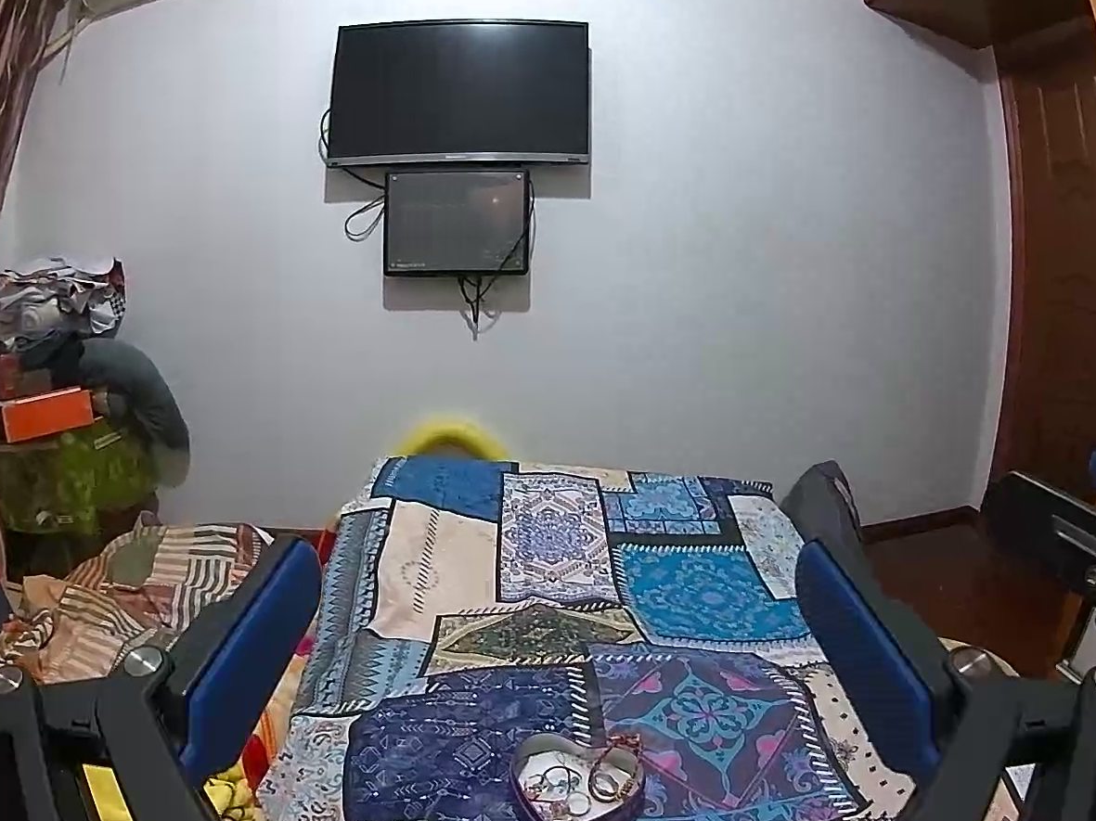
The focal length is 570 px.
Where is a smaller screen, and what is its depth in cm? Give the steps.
Position in the image: (458, 224)
Edges: (384, 223), (527, 223)
Apparent size = 527 - 384 = 143 px
True size ~ 38.8 cm
Depth = focal length * true size / apparent size = 570 * 38.8 / 143 = 154.7 cm
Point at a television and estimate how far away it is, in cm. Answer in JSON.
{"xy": [461, 91], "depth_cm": 141.4}
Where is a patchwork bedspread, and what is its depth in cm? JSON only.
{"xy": [557, 616], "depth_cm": 63.5}
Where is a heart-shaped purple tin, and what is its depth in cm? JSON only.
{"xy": [576, 787], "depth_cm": 34.1}
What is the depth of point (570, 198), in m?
1.568
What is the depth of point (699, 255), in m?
1.638
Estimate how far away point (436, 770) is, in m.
0.360
